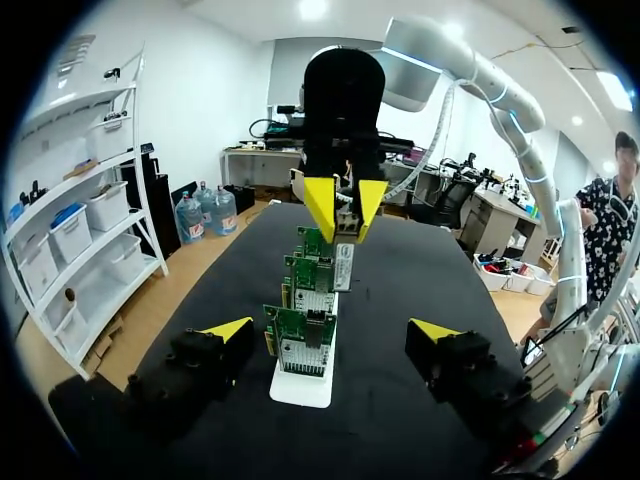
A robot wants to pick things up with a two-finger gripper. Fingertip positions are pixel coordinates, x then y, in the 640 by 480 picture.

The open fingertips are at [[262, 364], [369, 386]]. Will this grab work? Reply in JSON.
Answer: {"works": false, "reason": "misses"}

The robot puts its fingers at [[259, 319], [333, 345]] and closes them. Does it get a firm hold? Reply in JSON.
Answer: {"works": true}

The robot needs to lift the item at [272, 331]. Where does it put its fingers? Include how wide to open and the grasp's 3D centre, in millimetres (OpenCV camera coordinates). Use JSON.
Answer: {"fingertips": [[254, 320], [345, 339]], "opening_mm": 89, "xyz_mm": [-29, 80, 181]}

